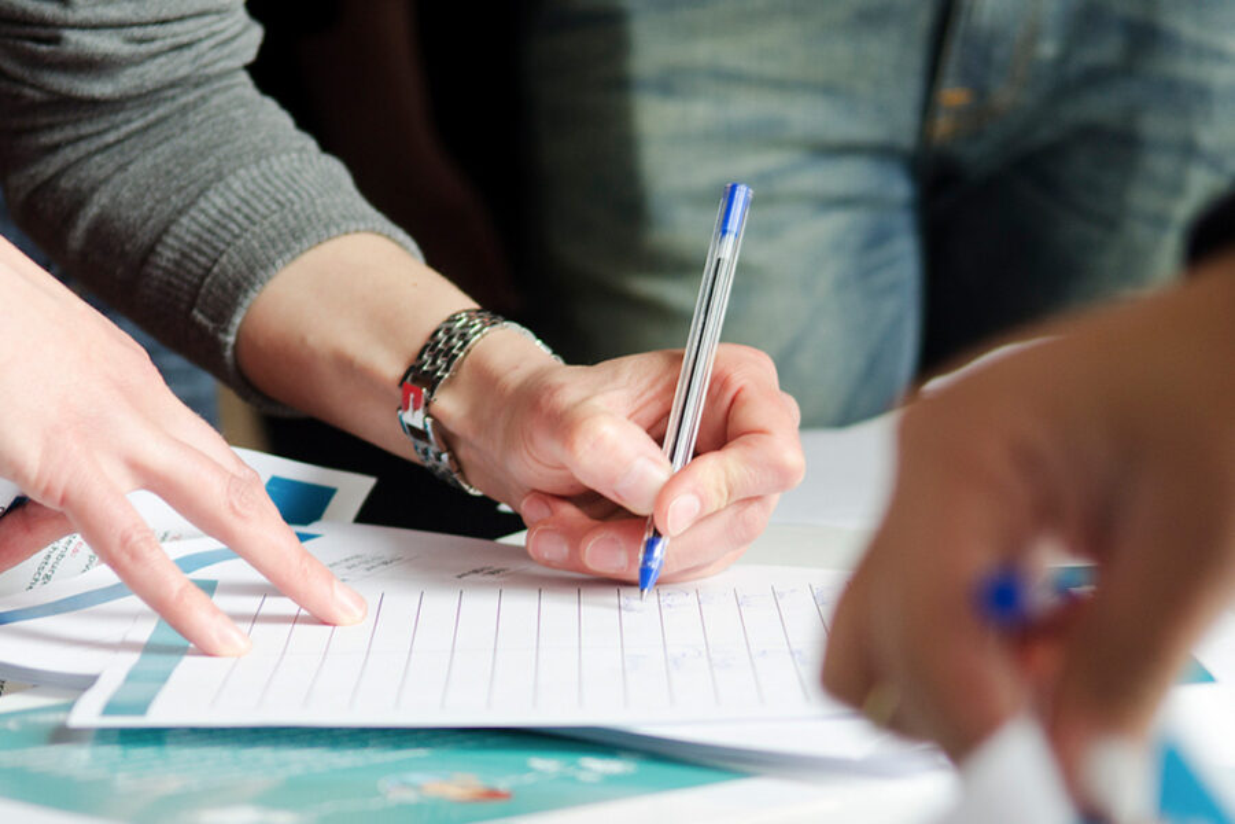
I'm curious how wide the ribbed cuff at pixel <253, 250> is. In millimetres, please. around 93 millimetres
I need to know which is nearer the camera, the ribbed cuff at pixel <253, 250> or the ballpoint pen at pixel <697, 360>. the ballpoint pen
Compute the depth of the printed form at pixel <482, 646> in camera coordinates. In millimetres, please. around 501 millimetres
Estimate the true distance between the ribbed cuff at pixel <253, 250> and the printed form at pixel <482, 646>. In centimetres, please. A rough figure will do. around 24 centimetres
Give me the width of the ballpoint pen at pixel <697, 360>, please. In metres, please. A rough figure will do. around 0.01 metres
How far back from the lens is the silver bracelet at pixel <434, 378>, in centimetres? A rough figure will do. around 63 centimetres
